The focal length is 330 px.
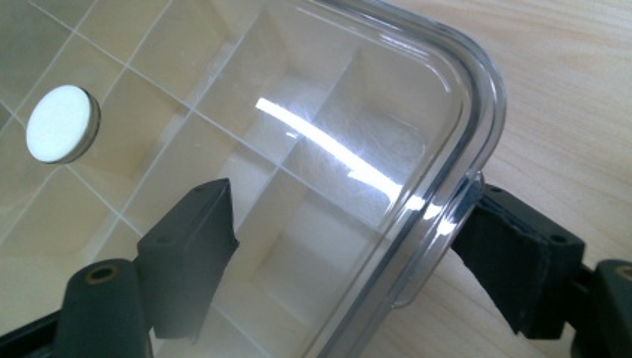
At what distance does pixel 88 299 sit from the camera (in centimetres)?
5.7

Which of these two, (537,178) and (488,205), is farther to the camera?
(537,178)

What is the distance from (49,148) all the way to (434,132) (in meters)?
0.18

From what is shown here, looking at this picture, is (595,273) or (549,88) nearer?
(595,273)

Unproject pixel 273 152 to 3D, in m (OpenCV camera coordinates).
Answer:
(-0.025, -0.015, 0.194)

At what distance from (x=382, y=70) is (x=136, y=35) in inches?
7.10

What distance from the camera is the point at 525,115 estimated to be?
0.17m

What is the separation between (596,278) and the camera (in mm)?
62

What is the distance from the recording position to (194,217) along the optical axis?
77mm

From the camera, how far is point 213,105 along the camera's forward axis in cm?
16.9

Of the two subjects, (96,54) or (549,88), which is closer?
(549,88)

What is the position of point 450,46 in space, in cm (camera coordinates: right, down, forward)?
(4.3, -4.1, 10.1)

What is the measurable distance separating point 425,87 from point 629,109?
0.10 meters

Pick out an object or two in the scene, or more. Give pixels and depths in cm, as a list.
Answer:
- white round disc [61, 124]: 13.6 cm

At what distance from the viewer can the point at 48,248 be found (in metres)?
0.20

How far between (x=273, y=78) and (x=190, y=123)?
6.1 cm

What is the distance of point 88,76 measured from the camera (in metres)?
0.22

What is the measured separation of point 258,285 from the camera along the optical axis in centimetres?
18.0
